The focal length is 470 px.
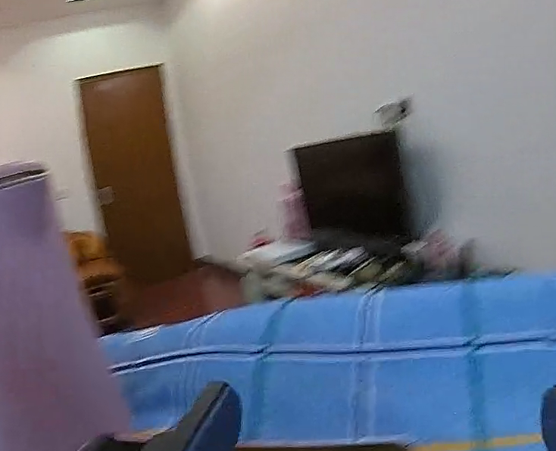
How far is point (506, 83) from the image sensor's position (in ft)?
4.334

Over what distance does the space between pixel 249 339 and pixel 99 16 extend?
182.04 inches

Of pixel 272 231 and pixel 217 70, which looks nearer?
pixel 272 231

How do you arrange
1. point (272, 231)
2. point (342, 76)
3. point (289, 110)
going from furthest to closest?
point (272, 231)
point (289, 110)
point (342, 76)

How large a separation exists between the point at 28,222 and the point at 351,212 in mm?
1781

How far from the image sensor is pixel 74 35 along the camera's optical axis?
3.944m

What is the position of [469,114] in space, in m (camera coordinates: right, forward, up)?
(0.644, 1.482, 0.396)

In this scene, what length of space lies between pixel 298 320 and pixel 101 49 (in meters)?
4.479

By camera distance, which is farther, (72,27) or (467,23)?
(72,27)

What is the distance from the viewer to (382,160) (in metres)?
1.755

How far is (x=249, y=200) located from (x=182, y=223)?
1409 mm

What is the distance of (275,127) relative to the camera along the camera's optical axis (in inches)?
107.20

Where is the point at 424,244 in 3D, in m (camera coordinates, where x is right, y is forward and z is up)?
(0.532, 1.635, -0.066)

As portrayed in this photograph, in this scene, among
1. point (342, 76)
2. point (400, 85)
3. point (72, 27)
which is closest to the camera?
point (400, 85)

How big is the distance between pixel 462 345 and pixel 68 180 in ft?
13.950

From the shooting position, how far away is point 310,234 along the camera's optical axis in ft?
7.692

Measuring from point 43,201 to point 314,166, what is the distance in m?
1.910

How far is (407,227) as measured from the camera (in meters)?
1.723

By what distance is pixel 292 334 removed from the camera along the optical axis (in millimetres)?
356

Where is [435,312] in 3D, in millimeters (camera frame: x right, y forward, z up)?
(114, 321, -63)

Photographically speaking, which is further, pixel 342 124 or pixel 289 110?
pixel 289 110

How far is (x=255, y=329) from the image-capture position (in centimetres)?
37.4

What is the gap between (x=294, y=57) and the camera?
2.397m
